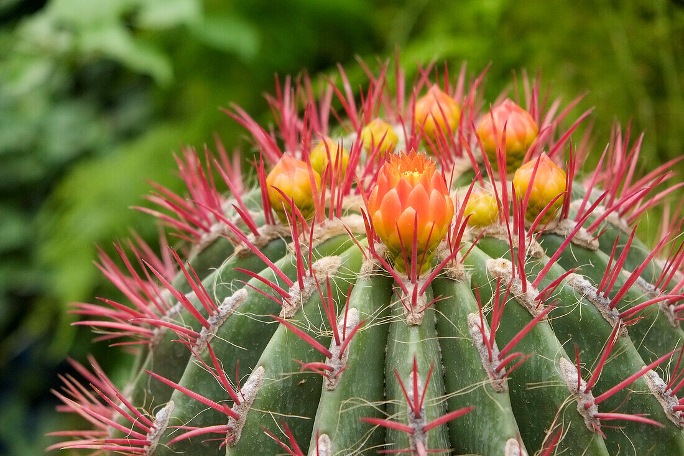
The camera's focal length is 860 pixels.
the unopened bud at pixel (513, 133) span across (centimetres) = 2.6
the orange flower bud at pixel (410, 204) measured width (centimetres) = 3.0
camera-to-unopened bud at pixel (513, 133) distance (centimetres) = 36.4
depth of the orange flower bud at pixel (410, 204) (centimetres) = 30.2
the unopened bud at pixel (513, 133) → the orange flower bud at pixel (410, 204) length (centimetres) = 8.5
